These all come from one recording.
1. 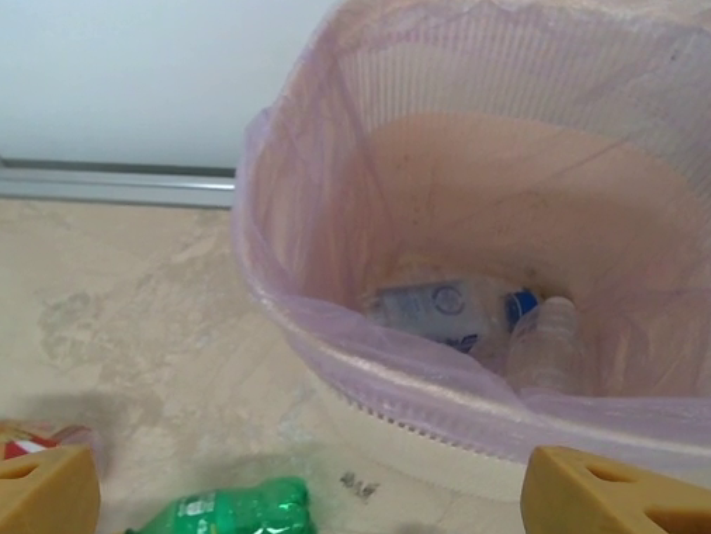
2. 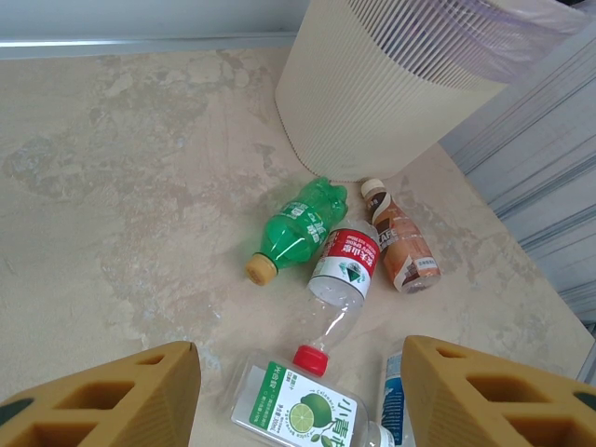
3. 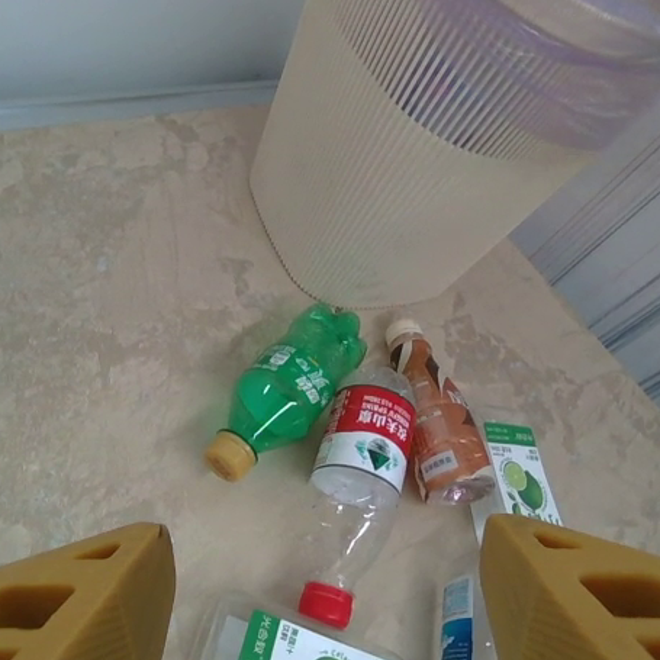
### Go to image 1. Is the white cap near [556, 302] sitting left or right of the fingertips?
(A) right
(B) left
(A) right

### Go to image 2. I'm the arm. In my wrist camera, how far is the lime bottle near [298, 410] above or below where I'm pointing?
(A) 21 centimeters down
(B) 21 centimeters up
(A) 21 centimeters down

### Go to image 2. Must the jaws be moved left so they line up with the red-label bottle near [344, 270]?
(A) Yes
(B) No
(B) No

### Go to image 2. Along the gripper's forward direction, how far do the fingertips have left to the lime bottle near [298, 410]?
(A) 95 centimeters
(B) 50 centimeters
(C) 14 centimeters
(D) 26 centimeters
(C) 14 centimeters

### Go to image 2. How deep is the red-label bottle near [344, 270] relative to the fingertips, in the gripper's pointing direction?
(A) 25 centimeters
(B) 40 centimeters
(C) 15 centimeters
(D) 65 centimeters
(A) 25 centimeters

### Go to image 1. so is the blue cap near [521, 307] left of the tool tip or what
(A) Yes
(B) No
(B) No

